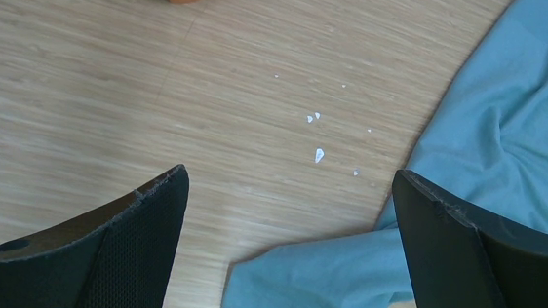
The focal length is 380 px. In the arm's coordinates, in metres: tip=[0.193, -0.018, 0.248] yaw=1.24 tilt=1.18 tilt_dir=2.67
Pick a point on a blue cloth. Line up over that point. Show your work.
Blue cloth: pixel (517, 139)
Going straight down, the gripper lands at: (217, 215)
Gap right in the picture ~ 0.367 m
Gap up in the picture ~ 0.098 m
Picture right, in the arm's axes = (cos(yaw), sin(yaw)) = (cos(1.24), sin(1.24)) = (0.325, 0.946)
Picture up, in the arm's axes = (-sin(yaw), cos(yaw)) = (-0.946, 0.325)
Move = gap right * picture right + gap up * picture up = 0.367 * (0.325, 0.946) + 0.098 * (-0.946, 0.325) = (0.027, 0.379) m
Goal = tip + move = (0.193, -0.018) + (0.027, 0.379) = (0.220, 0.361) m
Distance to move = sqrt(0.027**2 + 0.379**2) = 0.380 m
Lined up already (within 0.02 m)? 0.380 >= 0.02, so no
